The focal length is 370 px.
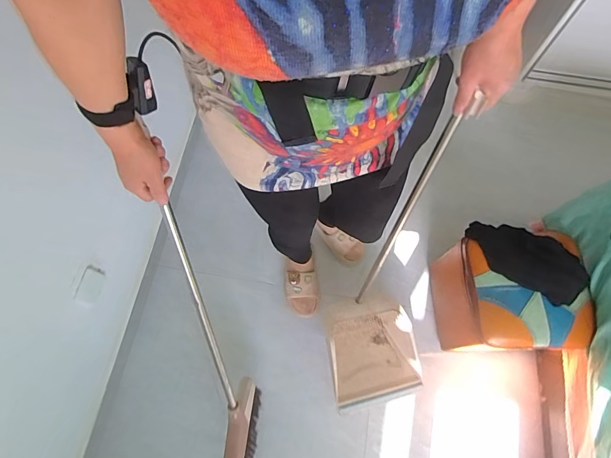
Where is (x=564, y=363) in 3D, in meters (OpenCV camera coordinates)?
(0.729, 0.380, 1.031)

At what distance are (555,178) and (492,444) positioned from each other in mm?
1198

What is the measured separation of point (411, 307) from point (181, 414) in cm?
84.5

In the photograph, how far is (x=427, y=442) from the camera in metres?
1.138

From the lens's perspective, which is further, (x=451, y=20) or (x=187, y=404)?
(x=187, y=404)

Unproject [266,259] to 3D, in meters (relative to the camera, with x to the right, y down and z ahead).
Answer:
(-0.141, 0.109, 1.327)

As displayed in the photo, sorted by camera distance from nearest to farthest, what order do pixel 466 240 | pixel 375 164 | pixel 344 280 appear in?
pixel 375 164, pixel 466 240, pixel 344 280

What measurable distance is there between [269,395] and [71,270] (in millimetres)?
718

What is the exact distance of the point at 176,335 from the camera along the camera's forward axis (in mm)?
1270

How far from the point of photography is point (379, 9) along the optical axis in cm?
20.9

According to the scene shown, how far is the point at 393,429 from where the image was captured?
1.138 meters

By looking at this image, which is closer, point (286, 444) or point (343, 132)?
point (343, 132)

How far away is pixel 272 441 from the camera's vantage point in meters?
1.157

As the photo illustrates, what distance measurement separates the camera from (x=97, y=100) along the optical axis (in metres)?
0.432

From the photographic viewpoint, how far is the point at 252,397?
1.008 m

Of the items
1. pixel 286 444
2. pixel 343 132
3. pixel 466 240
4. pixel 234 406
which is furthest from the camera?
pixel 286 444

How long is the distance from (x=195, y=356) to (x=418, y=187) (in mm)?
967

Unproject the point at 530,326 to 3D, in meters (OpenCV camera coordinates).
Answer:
(0.553, 0.239, 0.898)

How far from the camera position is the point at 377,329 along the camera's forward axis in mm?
1129

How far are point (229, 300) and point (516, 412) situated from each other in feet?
3.306

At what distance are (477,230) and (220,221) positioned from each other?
820 mm

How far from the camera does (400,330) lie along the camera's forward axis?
110.1cm

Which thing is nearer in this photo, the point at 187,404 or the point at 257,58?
the point at 257,58
